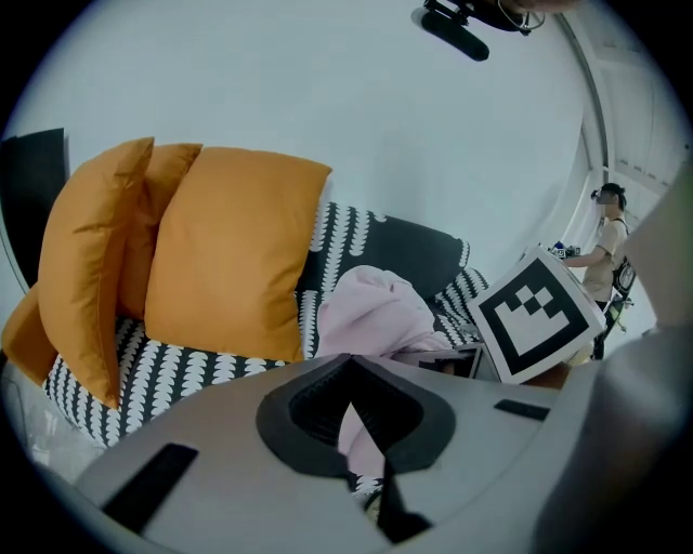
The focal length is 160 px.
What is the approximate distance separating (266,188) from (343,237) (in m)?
0.257

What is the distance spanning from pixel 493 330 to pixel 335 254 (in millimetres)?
455

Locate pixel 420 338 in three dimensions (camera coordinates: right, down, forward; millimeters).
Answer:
(87, 72, 176)

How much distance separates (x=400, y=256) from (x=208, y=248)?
0.543 meters

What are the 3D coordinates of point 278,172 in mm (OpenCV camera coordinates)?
(-152, -235, 317)

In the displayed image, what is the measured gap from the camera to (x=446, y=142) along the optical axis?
0.423 meters

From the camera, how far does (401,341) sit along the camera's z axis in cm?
17.3

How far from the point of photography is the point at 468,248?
0.632 metres

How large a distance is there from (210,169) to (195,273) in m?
0.239

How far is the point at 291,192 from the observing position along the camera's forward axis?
326 millimetres

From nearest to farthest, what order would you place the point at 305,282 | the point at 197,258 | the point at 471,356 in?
the point at 471,356 < the point at 197,258 < the point at 305,282

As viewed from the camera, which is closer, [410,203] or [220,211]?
[220,211]

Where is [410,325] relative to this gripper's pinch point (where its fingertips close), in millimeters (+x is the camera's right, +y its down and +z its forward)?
(67, 3, 68)

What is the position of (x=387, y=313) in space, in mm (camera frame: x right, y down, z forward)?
(47, 42, 182)

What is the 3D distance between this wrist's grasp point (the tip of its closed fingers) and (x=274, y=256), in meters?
0.250

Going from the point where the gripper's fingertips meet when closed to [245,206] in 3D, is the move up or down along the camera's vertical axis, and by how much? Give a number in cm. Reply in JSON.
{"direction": "up", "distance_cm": 19.5}

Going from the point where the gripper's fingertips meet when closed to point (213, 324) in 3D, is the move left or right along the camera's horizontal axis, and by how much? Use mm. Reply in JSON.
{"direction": "left", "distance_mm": 250}

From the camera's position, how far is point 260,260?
283mm

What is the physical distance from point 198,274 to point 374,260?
0.474m

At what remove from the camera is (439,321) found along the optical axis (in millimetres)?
556

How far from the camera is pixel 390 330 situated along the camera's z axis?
0.174 meters

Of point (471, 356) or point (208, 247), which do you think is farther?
point (208, 247)

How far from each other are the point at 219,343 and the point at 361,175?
1.883 feet

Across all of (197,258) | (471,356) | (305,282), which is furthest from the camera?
(305,282)

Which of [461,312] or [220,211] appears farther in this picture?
[461,312]

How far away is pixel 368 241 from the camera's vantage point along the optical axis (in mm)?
515

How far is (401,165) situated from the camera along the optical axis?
1.517 ft
